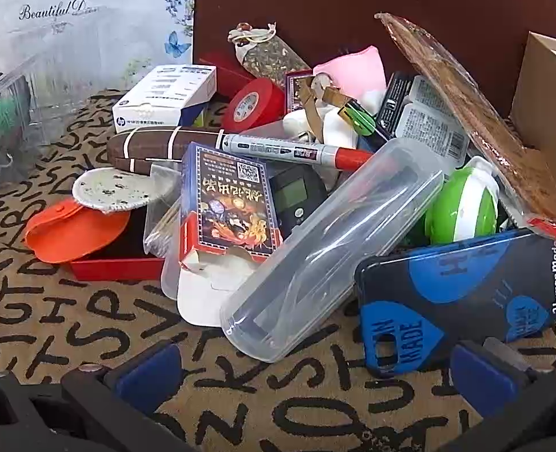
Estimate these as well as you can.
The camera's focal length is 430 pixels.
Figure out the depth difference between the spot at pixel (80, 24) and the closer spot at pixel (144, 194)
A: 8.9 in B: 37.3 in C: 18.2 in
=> A
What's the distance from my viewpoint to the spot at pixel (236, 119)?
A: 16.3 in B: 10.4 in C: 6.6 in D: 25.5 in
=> A
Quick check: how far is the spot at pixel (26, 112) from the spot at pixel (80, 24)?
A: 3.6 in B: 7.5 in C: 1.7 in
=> B
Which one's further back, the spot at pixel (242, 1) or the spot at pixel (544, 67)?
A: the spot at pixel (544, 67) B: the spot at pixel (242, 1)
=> B
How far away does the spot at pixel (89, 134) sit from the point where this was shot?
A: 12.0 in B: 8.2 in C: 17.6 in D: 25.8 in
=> C
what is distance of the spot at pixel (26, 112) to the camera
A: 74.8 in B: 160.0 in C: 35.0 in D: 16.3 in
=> D
